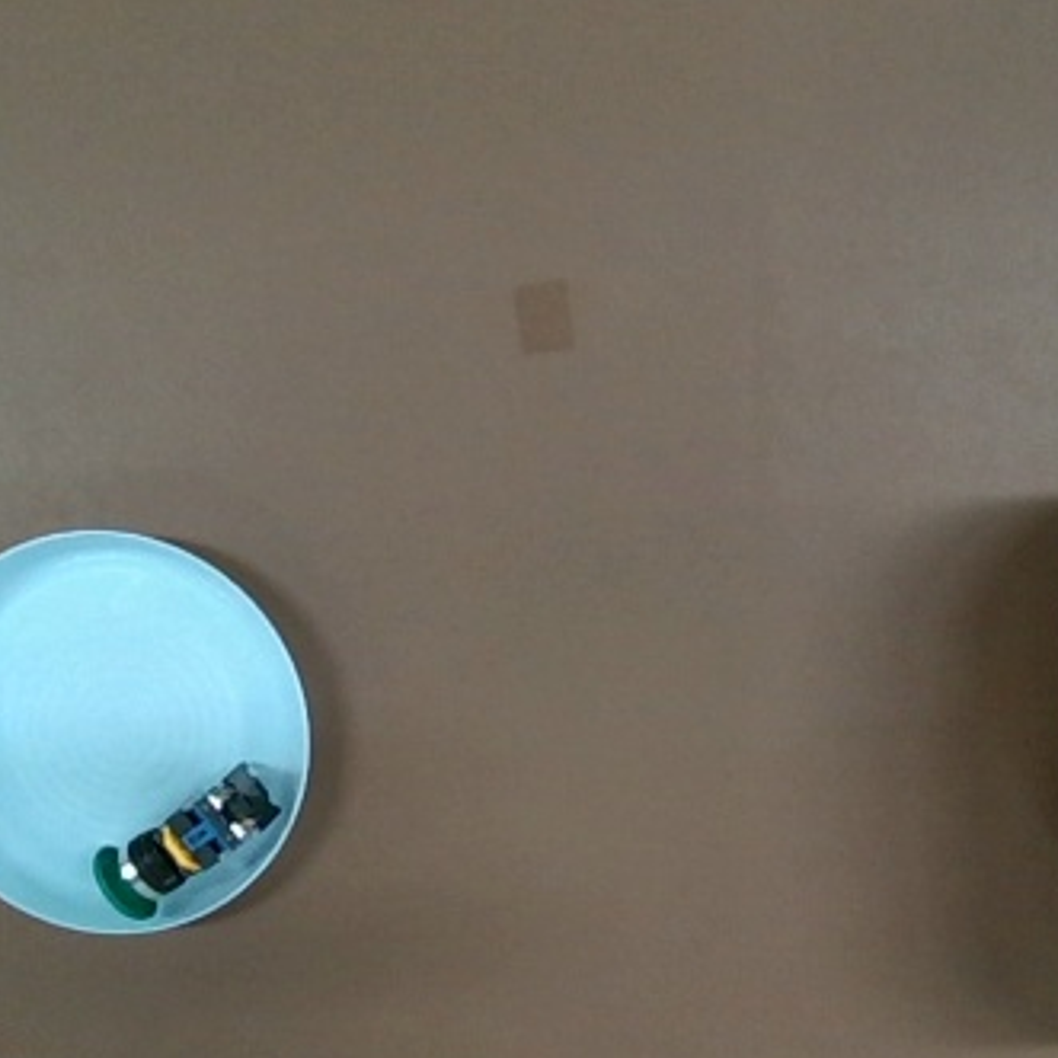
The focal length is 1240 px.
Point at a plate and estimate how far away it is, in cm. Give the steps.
Location: (94, 679)
Opposite edges: (107, 532), (107, 931)
Apparent size = 931 - 532 = 399 px
Real size ≈ 18.4 cm
Distance = focal length · real size / apparent size = 1240 · 18.4 / 399 = 57.2 cm
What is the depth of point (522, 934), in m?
0.587
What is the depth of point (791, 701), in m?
0.568
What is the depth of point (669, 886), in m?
0.582
